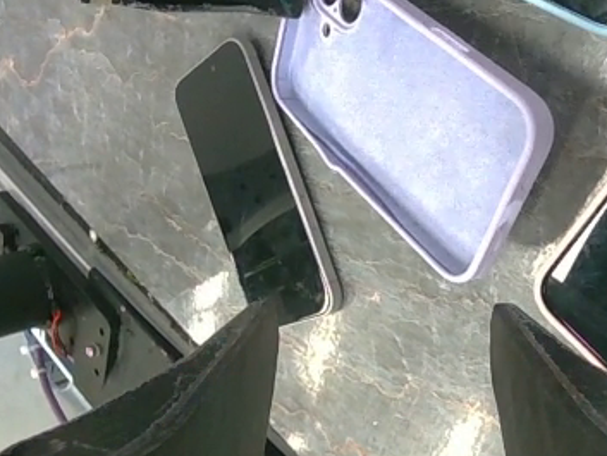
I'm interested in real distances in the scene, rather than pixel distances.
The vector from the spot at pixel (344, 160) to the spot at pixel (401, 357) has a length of 95 millimeters.
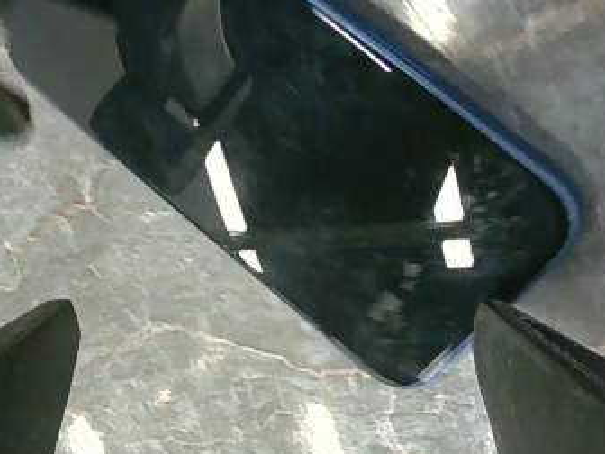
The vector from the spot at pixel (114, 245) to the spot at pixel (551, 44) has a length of 144 millimeters.
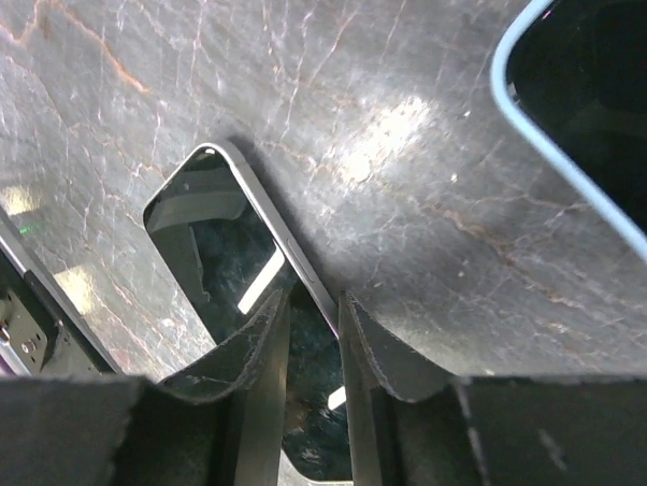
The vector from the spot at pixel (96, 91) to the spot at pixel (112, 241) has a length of 79 millimeters.
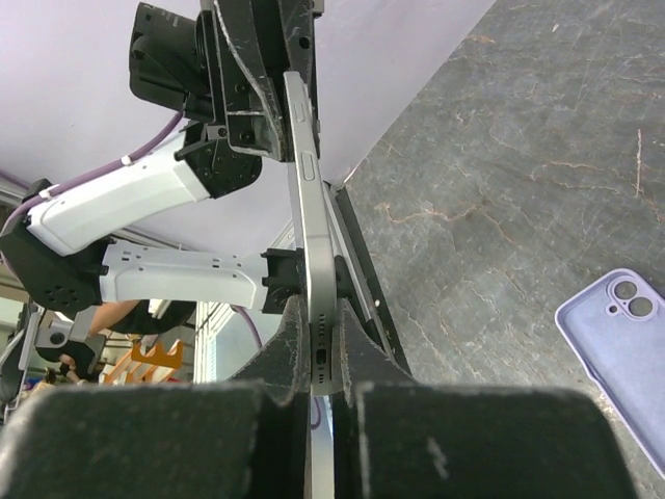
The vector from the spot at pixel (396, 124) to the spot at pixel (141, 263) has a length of 466 millimeters.
